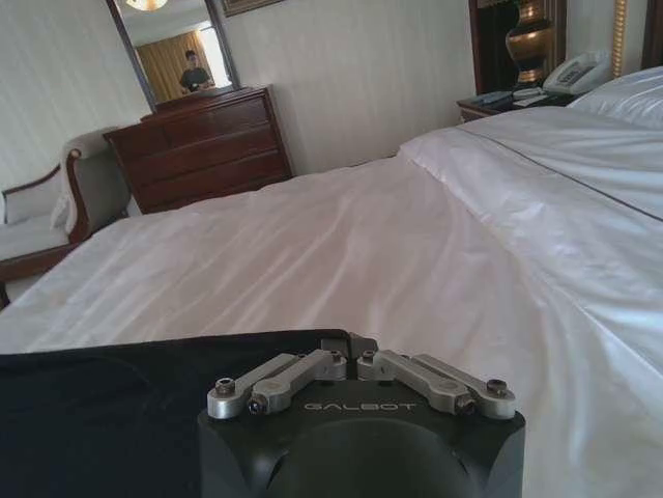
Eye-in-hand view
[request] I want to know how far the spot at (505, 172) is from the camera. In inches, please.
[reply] Approximately 33.1in
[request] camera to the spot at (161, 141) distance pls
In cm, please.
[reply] Approximately 276.7cm
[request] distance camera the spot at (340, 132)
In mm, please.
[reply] Approximately 3274mm
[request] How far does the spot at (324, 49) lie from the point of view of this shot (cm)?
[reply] Approximately 301.5cm
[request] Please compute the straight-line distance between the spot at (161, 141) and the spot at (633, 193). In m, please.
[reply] Approximately 2.760m
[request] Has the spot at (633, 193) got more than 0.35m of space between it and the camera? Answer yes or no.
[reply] Yes
